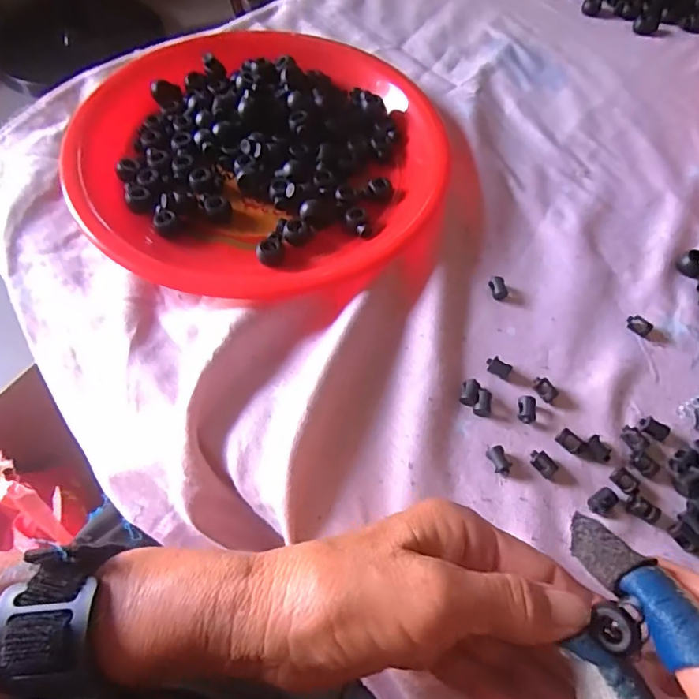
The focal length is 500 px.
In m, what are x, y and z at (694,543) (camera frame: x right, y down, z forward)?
(0.173, 0.097, 0.251)

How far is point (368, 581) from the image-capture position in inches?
6.56

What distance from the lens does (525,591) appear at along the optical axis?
177 mm

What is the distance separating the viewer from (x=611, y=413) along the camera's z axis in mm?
288

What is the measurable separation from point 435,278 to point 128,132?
0.25m

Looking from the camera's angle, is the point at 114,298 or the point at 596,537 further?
the point at 114,298

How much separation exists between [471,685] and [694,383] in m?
0.22

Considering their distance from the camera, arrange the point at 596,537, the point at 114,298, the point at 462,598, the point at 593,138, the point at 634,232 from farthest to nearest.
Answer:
1. the point at 593,138
2. the point at 634,232
3. the point at 114,298
4. the point at 596,537
5. the point at 462,598

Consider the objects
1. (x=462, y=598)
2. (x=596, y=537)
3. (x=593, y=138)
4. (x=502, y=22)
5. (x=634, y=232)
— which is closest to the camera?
(x=462, y=598)

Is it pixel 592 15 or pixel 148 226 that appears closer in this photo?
pixel 148 226

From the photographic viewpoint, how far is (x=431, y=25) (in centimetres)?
46.5

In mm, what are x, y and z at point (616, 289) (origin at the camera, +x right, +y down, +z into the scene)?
(176, -39, 329)

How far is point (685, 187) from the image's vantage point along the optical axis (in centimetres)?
37.6

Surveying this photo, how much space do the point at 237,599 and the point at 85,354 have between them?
203 mm

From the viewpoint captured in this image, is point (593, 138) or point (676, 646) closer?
point (676, 646)

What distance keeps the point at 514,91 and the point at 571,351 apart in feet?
0.82

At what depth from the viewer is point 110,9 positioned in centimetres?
116.1

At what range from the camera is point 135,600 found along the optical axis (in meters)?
0.18

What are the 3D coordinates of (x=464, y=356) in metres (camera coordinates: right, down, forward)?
(0.069, 0.004, 0.300)

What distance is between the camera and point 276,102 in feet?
1.19

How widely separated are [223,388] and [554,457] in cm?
18.6

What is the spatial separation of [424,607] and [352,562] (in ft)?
0.09

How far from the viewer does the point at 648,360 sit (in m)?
0.31
